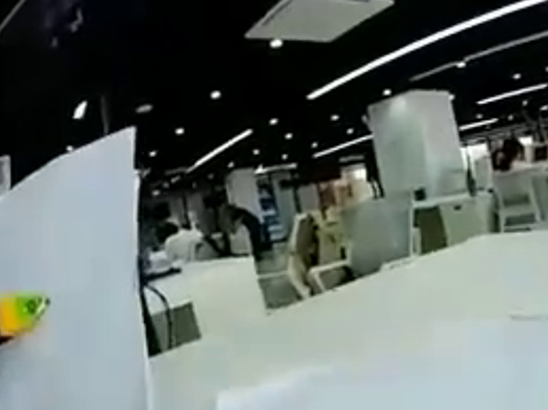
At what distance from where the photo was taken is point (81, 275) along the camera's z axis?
339 mm

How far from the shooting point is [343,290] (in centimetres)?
84.1

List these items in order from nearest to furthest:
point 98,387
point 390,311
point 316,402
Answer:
point 98,387 < point 316,402 < point 390,311

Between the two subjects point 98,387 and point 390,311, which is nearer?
point 98,387

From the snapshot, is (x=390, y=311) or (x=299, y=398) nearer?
(x=299, y=398)

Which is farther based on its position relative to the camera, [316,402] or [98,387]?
[316,402]

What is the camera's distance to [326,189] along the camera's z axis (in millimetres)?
5052

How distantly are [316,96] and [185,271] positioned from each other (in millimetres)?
3142

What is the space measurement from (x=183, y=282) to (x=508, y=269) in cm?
171.5

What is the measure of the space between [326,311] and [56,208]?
47.6 cm

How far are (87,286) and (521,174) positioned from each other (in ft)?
11.419

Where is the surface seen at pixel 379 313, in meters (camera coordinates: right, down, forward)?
(0.149, 0.156, 0.612)

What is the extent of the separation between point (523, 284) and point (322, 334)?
298mm

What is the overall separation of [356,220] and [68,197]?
2.632 meters

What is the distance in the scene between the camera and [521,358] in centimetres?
32.7

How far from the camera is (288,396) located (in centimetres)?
40.4

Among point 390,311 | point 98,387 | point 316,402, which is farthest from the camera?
point 390,311

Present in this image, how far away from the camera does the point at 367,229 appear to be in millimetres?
2791

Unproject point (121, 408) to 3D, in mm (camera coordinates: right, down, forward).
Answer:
(-112, 126, 266)

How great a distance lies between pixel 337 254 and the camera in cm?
287.9

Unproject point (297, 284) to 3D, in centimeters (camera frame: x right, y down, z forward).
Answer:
(13.4, 47.1, 265.6)

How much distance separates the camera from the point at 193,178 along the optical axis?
5.634 metres

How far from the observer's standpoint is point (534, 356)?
1.055 feet
